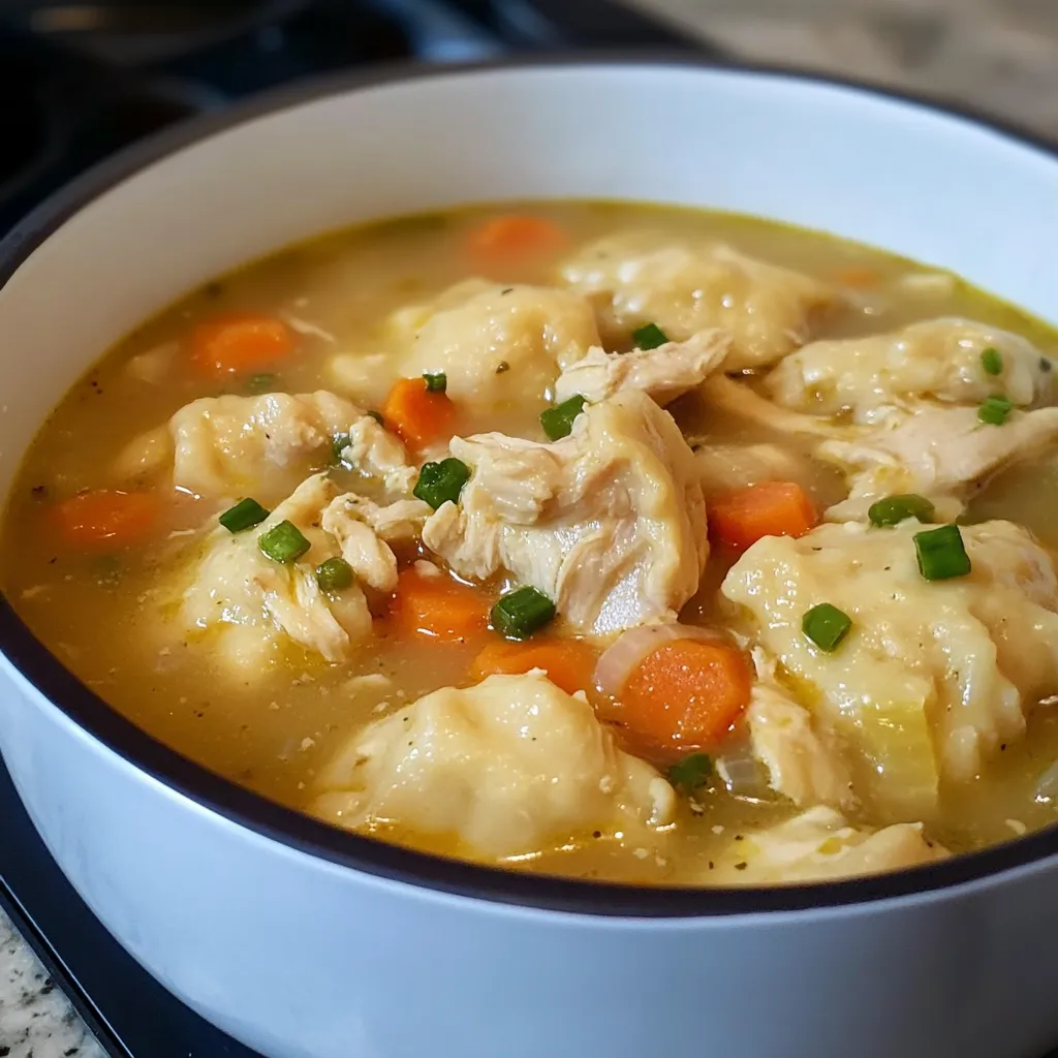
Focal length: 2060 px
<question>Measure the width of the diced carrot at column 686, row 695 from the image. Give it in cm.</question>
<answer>around 2.4 centimetres</answer>
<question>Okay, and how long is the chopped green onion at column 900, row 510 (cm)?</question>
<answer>around 1.2 centimetres</answer>
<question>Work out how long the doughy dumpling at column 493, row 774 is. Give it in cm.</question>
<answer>around 5.6 centimetres</answer>
